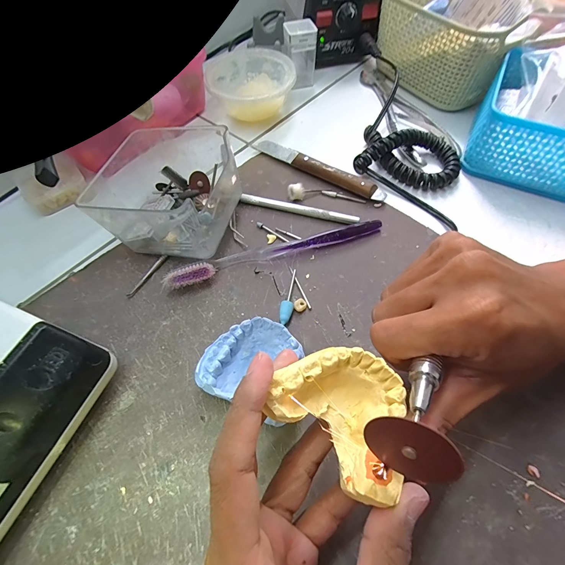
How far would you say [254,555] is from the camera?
10.5 cm

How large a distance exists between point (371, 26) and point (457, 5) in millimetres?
106

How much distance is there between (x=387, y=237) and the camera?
27.3 centimetres

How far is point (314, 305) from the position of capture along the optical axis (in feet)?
0.789

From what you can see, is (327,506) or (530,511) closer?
(327,506)

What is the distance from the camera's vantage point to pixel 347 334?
0.228 meters

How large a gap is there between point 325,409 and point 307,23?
42.4cm

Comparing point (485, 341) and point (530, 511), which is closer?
point (485, 341)

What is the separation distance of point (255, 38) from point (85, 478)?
53.9 cm

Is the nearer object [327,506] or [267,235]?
[327,506]

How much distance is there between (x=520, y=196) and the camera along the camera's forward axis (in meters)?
0.297

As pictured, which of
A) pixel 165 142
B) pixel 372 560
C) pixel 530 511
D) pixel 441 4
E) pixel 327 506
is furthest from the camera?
pixel 441 4

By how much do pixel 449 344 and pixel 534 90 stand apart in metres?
0.289

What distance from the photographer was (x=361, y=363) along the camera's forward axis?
148 millimetres

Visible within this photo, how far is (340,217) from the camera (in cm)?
27.7

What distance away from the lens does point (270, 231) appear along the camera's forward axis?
0.277 metres

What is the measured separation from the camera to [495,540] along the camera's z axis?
0.549ft

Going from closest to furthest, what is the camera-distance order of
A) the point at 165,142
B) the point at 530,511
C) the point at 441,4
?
1. the point at 530,511
2. the point at 165,142
3. the point at 441,4

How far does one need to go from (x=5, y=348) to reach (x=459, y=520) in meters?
0.266

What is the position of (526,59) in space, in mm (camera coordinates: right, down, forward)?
(232, -211, 286)

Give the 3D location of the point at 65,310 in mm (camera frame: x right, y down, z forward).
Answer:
(-173, 22, 241)

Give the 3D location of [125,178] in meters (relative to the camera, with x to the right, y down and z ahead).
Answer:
(-0.136, -0.090, 0.262)

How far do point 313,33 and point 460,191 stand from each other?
0.247 m
